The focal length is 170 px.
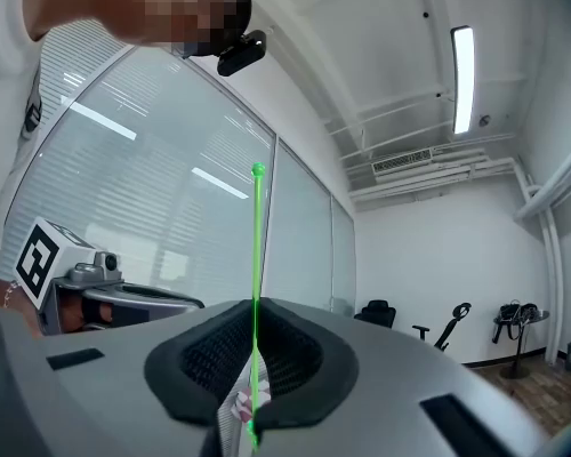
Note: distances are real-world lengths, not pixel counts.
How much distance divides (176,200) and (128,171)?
228 mm

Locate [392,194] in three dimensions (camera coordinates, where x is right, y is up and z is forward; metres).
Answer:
(1.774, 0.522, 2.652)

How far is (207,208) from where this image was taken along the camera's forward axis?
2.466 ft

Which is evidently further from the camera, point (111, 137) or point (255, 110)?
point (255, 110)

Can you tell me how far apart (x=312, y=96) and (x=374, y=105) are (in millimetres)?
856

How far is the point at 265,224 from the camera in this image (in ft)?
3.429

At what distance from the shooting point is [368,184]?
10.092 ft

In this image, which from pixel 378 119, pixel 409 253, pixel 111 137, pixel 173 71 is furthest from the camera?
pixel 409 253

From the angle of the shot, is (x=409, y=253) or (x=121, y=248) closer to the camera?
(x=121, y=248)

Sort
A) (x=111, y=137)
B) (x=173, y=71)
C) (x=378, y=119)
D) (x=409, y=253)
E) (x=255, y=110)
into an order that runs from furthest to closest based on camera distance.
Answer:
(x=409, y=253) > (x=378, y=119) > (x=255, y=110) > (x=173, y=71) > (x=111, y=137)

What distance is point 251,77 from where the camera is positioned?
3.769 ft

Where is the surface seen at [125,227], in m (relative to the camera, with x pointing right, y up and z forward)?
(-0.567, -0.010, 0.461)

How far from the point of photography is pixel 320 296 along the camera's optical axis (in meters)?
1.548

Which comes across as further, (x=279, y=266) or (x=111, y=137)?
(x=279, y=266)

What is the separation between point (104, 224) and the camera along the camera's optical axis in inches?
15.83

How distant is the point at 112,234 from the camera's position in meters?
0.423

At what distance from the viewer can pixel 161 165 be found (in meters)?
0.581

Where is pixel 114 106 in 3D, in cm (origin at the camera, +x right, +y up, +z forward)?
(-68.7, 49.7, 39.6)

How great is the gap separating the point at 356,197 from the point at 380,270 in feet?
4.154

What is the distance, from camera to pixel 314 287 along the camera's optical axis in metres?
1.474

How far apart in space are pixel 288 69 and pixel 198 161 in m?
1.875

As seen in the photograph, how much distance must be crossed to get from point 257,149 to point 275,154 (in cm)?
17.5

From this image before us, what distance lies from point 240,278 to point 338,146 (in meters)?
2.786
